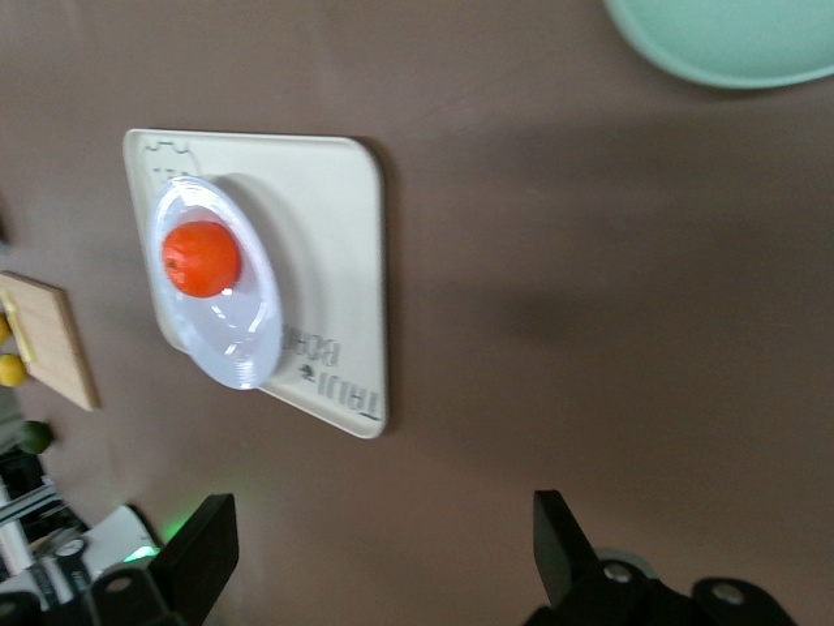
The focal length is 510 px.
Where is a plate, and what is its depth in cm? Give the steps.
Pixel: (230, 331)
Edge pixels: (174, 179), (254, 386)
Apparent span = sqrt((254 - 174)^2 + (386 - 179)^2) = 222 px
Real span ≈ 22.7 cm
Depth = focal length * real span / apparent span = 510 * 22.7 / 222 = 52.1 cm
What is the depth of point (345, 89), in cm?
37.5
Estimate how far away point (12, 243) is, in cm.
98.2
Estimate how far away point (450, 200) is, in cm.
35.0
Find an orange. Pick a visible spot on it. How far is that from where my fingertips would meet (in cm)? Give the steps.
Where the fingertips would meet: pixel (386, 498), depth ≈ 16.4 cm
Orange: pixel (201, 254), depth ≈ 47.6 cm
Ahead = object depth - fingertip depth = 47.6 - 16.4 = 31.2 cm
Right of the fingertips ≈ -19.6 cm
Down from the fingertips ≈ -11.7 cm
Distance = sqrt(ahead^2 + right^2 + down^2) = sqrt(31.2^2 + (-19.6)^2 + (-11.7)^2) = 38.7 cm
